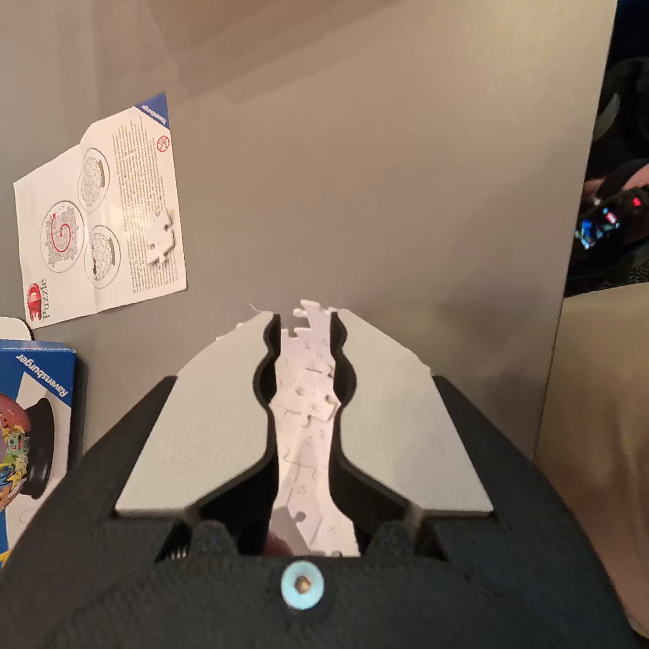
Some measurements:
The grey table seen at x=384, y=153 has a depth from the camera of 0.199 m.
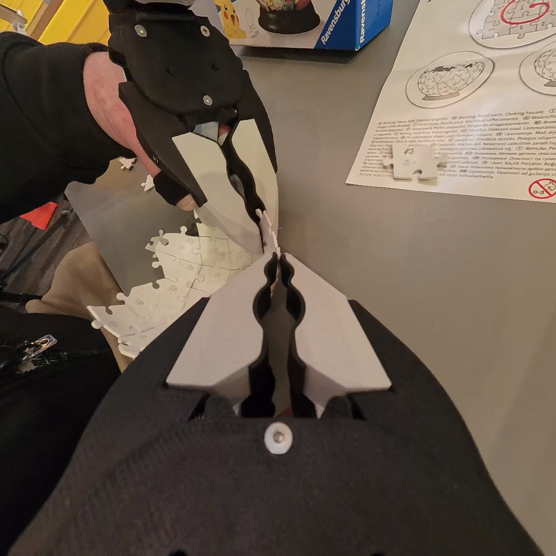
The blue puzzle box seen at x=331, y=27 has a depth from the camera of 0.199 m.
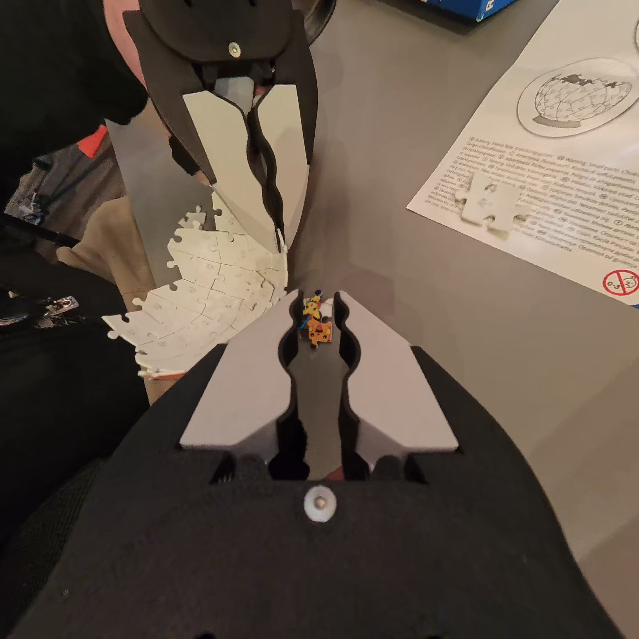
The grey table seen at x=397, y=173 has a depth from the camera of 0.185 m.
